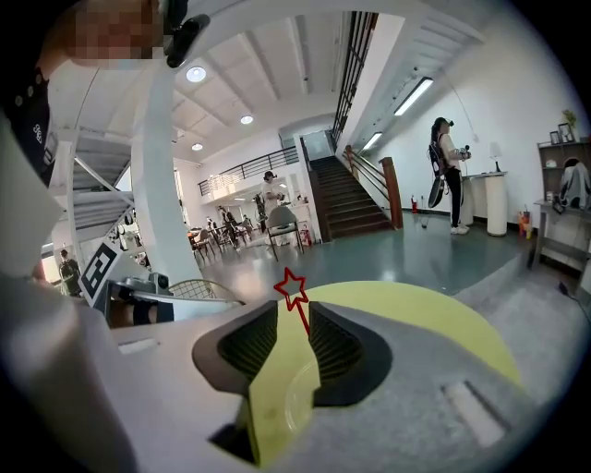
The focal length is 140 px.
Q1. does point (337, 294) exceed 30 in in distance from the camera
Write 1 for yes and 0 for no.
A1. 0

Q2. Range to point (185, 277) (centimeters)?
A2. approximately 79.1 cm

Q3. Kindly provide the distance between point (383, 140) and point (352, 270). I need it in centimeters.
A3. approximately 451.0 cm

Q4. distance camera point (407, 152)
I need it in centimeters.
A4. approximately 261.9 cm

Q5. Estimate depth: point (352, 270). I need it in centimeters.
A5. approximately 137.9 cm

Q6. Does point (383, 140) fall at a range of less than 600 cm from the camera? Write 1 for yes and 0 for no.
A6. 1

